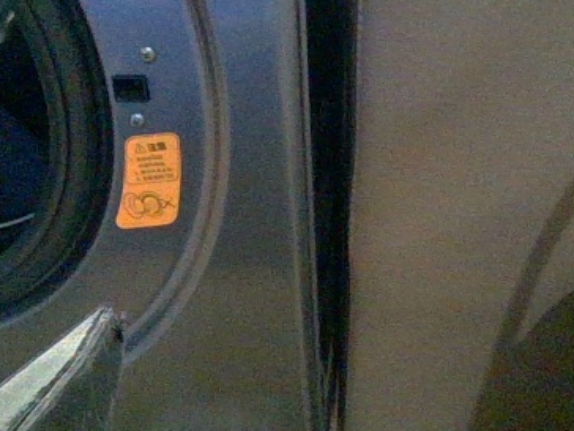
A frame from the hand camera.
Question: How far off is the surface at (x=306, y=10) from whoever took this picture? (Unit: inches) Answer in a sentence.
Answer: Looking through the camera, the surface at (x=306, y=10) is about 10.4 in away.

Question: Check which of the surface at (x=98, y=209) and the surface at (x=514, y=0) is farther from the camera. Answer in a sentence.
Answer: For the surface at (x=98, y=209) versus the surface at (x=514, y=0), the deeper object is the surface at (x=98, y=209).

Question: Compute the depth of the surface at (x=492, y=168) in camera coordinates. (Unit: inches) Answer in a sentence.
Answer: In this image, the depth of the surface at (x=492, y=168) is roughly 11.3 in.

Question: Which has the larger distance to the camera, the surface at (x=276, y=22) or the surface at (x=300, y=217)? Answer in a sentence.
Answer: Of the surface at (x=276, y=22) and the surface at (x=300, y=217), the one farther from the camera is the surface at (x=300, y=217).

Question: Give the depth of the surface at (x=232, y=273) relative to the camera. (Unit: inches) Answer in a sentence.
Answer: The z-distance from the camera to the surface at (x=232, y=273) is 12.8 in.

